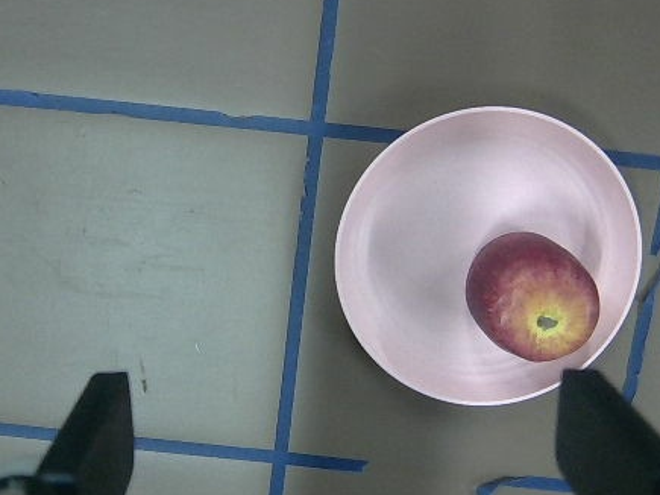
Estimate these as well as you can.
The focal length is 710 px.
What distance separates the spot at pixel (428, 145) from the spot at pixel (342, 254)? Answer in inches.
3.5 inches
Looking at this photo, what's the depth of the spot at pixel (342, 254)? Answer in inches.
18.4 inches
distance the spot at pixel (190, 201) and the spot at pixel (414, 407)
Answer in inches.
8.4 inches
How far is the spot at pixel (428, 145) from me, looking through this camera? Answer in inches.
18.1 inches
